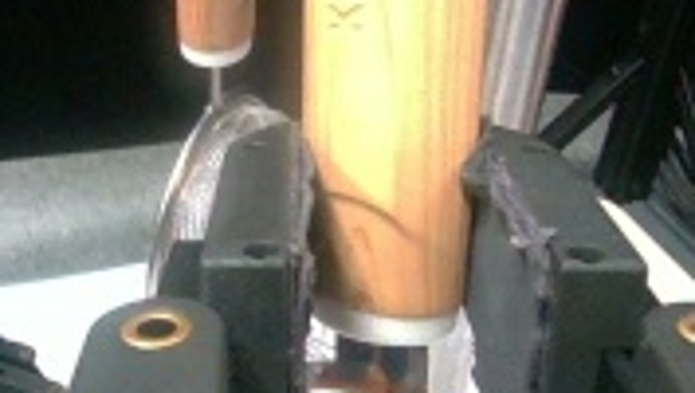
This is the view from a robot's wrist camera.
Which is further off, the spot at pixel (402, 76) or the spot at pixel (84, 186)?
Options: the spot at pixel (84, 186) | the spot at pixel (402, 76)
the spot at pixel (84, 186)
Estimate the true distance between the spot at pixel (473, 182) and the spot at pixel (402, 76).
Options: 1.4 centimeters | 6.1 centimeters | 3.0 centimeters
1.4 centimeters
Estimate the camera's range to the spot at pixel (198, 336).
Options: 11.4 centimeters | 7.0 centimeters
7.0 centimeters
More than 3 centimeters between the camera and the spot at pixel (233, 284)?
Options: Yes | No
Yes
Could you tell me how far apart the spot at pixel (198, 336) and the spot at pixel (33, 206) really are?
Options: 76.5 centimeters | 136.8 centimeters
136.8 centimeters
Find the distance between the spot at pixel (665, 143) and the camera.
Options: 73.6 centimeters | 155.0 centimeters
155.0 centimeters
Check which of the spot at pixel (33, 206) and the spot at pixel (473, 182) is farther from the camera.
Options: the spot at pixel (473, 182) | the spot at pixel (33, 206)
the spot at pixel (33, 206)
